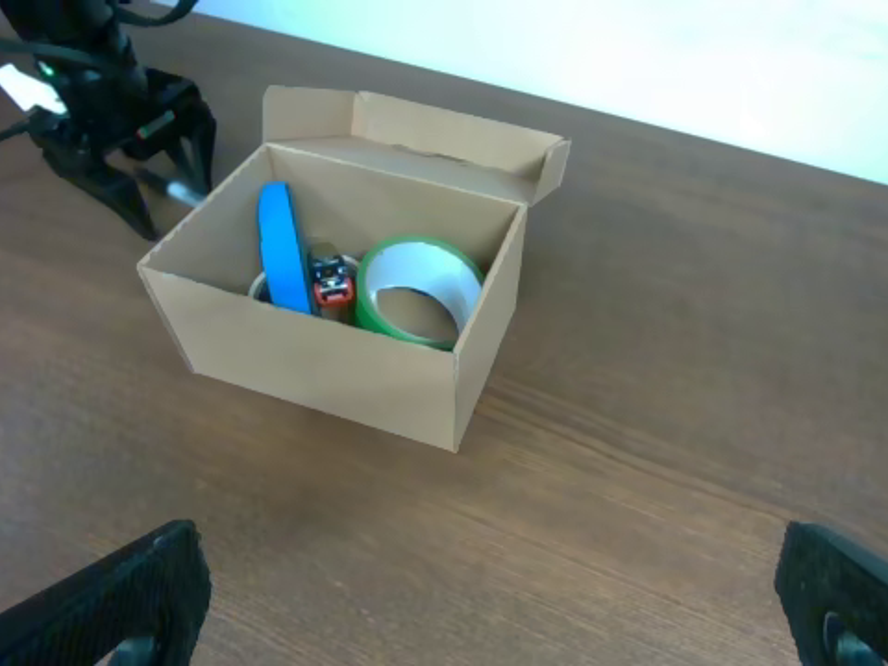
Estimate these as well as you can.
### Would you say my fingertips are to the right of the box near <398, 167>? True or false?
True.

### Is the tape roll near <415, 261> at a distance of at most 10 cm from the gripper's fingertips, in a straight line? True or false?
False.

